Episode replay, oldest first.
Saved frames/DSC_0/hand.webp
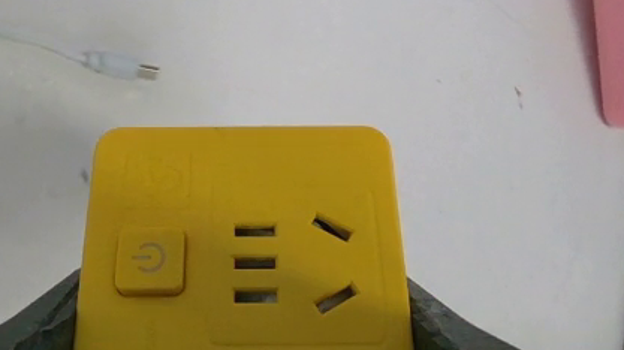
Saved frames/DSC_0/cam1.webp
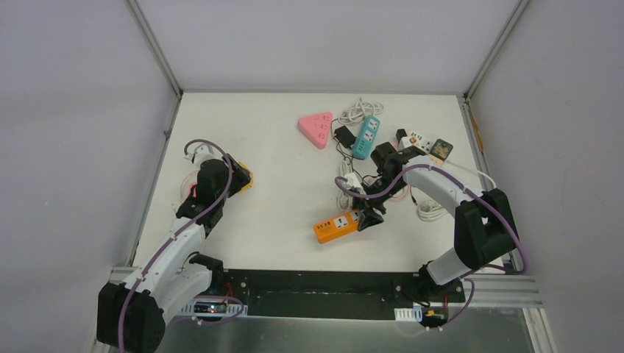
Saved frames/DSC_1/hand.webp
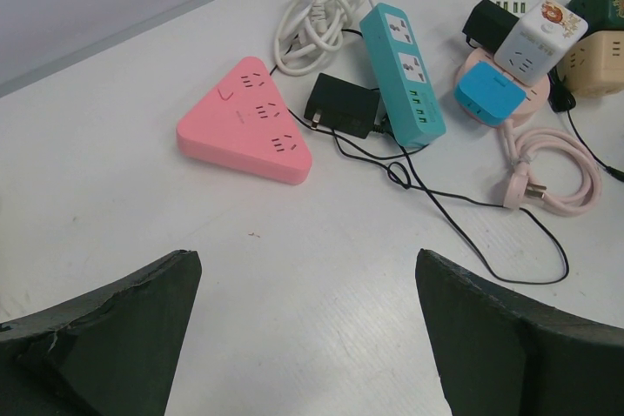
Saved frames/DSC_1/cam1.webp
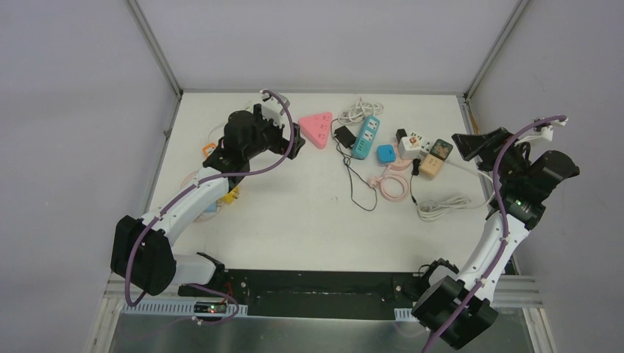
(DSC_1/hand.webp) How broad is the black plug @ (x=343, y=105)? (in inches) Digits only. 2.8
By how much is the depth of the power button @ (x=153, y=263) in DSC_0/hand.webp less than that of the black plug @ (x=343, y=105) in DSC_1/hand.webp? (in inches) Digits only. 11.3
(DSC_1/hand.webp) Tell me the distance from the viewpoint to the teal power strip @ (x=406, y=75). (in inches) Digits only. 15.6
